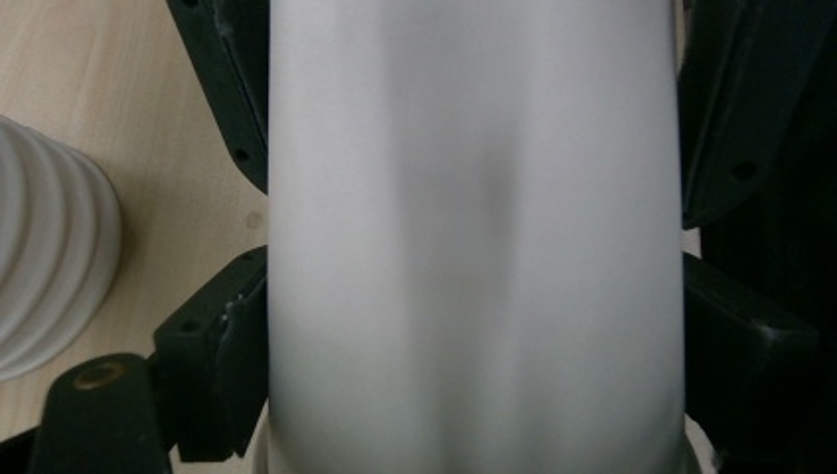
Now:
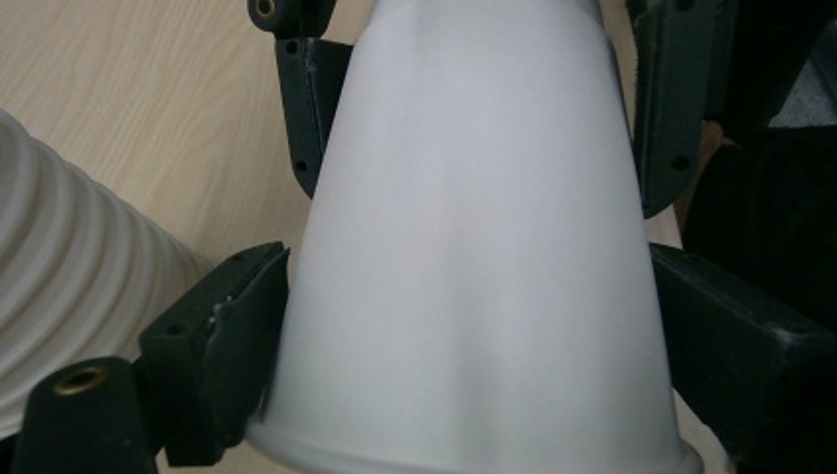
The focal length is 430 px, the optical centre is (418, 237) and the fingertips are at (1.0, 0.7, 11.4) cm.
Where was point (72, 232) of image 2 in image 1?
out of view
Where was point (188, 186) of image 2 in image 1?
[59, 57]
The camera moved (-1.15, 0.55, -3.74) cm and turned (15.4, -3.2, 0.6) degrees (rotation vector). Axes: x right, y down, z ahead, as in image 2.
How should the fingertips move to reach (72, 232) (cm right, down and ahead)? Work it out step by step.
In image 1: out of view, so can't triangulate
Depth by eye ≈ 12.3 cm
Right of the camera = (x − centre x) × depth / focal length = (72 − 418) × 12.3 / 430 = -9.9 cm
Down from the camera = (y − centre y) × depth / focal length = (232 − 237) × 12.3 / 430 = -0.1 cm
From the fingertips = (right, down, depth) − fingertips = (-9.9, -0.1, 12.3) − (1.0, 0.7, 11.4) = (-10.9, -0.8, 0.9) cm
Would the fingertips close on that exact spot? no
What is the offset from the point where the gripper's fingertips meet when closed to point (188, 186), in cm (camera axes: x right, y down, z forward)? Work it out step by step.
In image 1: (59, 57)
Lens distortion: small
Without the rotation = (59, 57) rotated by (-15.4, 3.2, -0.6) degrees = (119, 189)
Shift in x = 119 − 188 = -69 px
Pixels from centre = 119 − 418 = -299 px
Depth = (focal length × move right − pixels from centre × move ahead) / shift = (430 × (-1.15) − (-299) × (-3.74)) / (-69) = (-494.5 − 1118.26) / (-69) = -1612.76 / (-69) = 23.4 cm
Right of the camera = (x − centre x) × depth / focal length = (188 − 418) × 23.4 / 430 = -12.5 cm
Down from the camera = (y − centre y) × depth / focal length = (186 − 237) × 23.4 / 430 = -2.8 cm
From the fingertips = (right, down, depth) − fingertips = (-12.5, -2.8, 23.4) − (1.0, 0.7, 11.4) = (-13.5, -3.5, 12.0) cm
Would the fingertips close on that exact spot? no
